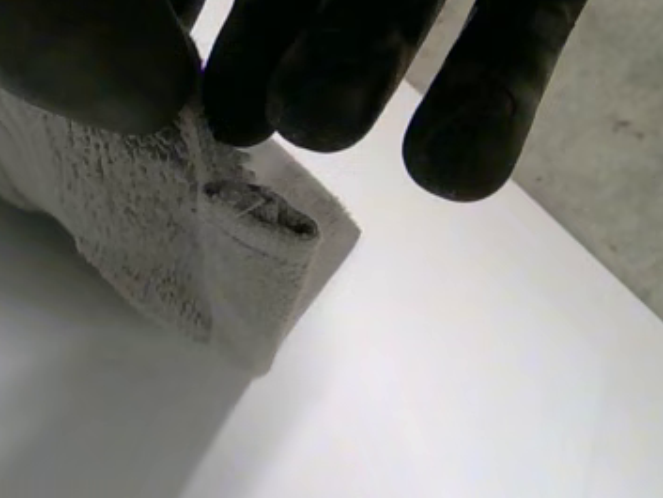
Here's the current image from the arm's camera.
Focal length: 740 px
The depth of the spot at (585, 249) is 749 mm.
The z-distance from the camera to the spot at (545, 292) is 625 mm.
Of the spot at (348, 188) and the spot at (648, 363), the shallower in depth is the spot at (348, 188).
Looking through the camera, the spot at (391, 202) is about 555 mm away.
Looking at the spot at (526, 164) and the spot at (545, 277), the camera sits closer to the spot at (545, 277).
The segment joining the spot at (648, 363) and the spot at (526, 164) has a length of 215 mm.
